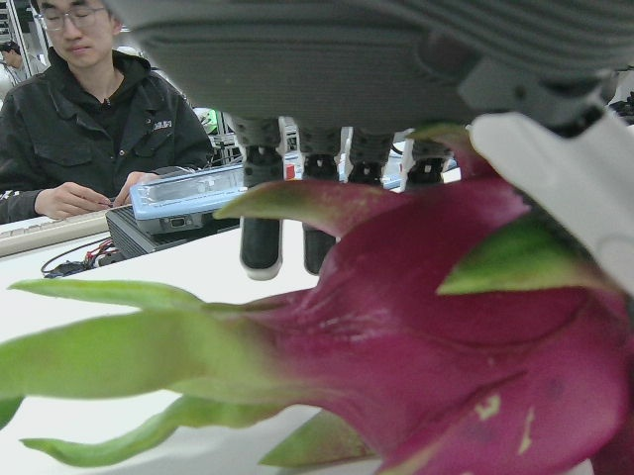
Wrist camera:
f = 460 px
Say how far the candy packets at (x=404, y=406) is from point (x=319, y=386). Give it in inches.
no candy packets visible
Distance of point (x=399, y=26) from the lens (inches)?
2.8
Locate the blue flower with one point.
not in this picture
